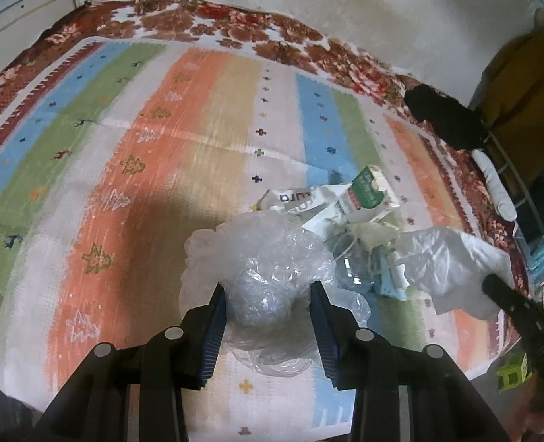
Any white bag in view? True or false?
true
Which has the larger distance to the camera, the point at (436, 285) or the point at (144, 252)?
point at (144, 252)
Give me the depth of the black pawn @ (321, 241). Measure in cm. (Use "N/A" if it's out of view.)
N/A
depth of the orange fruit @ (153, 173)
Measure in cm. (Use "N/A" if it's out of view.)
N/A
